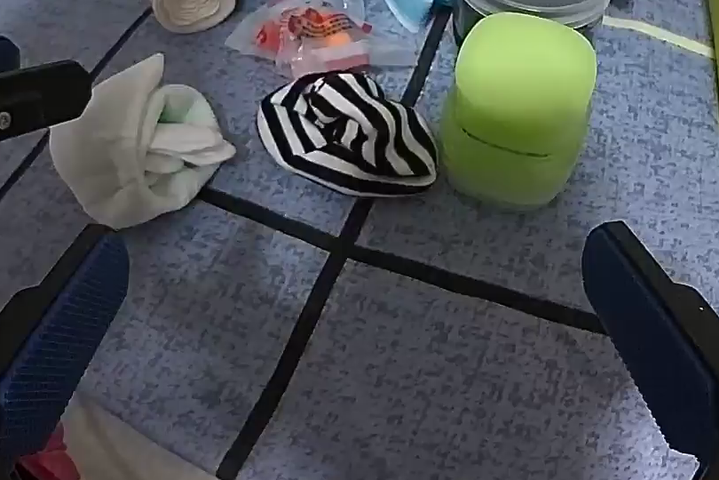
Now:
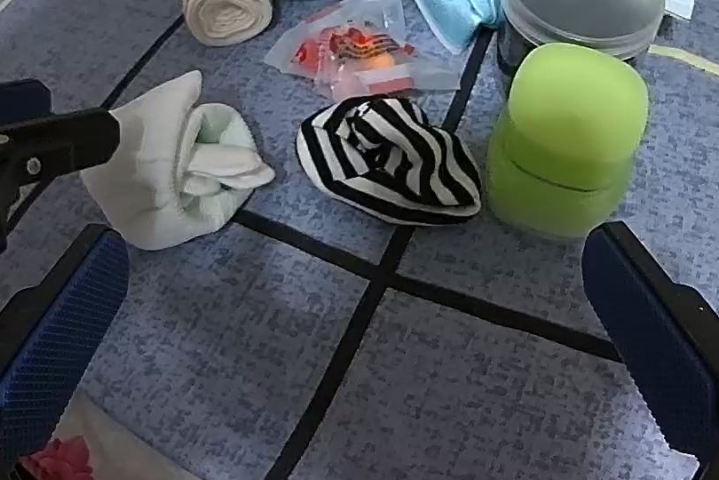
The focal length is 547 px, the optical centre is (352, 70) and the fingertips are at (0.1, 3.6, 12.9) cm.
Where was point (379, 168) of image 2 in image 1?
[336, 141]
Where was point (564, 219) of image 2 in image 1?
[520, 186]
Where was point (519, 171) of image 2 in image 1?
[471, 139]
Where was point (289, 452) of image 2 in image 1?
[254, 422]
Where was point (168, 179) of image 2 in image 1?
[132, 157]
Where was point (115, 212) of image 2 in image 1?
[85, 193]
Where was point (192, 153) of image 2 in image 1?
[154, 132]
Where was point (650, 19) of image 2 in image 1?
out of view
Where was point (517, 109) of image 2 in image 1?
[464, 78]
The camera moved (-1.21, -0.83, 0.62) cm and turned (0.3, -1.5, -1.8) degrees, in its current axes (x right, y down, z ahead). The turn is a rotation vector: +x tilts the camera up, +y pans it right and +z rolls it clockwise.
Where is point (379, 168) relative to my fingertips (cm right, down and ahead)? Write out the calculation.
Match in image 1: (336, 141)
Lens distortion: small
With the camera's turn undone = (336, 141) rotated by (-0.3, 1.5, 1.8) degrees = (348, 144)
Disparity in x = 348 − 379 = -31 px
Pixels from centre = 348 − 352 = -4 px
Depth = (focal length × move right − pixels from centre × move ahead) / disparity = (547 × (-1.21) − (-4) × 0.62) / (-31) = (-661.87 − (-2.48)) / (-31) = -659.39 / (-31) = 21.3 cm
Right of the camera = (x − centre x) × depth / focal length = (379 − 352) × 21.3 / 547 = 1.1 cm
Down from the camera = (y − centre y) × depth / focal length = (168 − 70) × 21.3 / 547 = 3.8 cm
From the fingertips = (right, down, depth) − fingertips = (1.1, 3.8, 21.3) − (0.1, 3.6, 12.9) = (1.0, 0.2, 8.4) cm
Would closing now pinch that exact spot? no
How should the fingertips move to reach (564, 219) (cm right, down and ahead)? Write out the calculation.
Match in image 1: (520, 186)
Lens distortion: too large to triangulate
Depth by eye ≈ 17.7 cm
Right of the camera ≈ 7.5 cm
Down from the camera ≈ 5.2 cm
From the fingertips = (right, down, depth) − fingertips = (7.5, 5.2, 17.7) − (0.1, 3.6, 12.9) = (7.4, 1.6, 4.8) cm
Would closing now pinch that exact spot? no
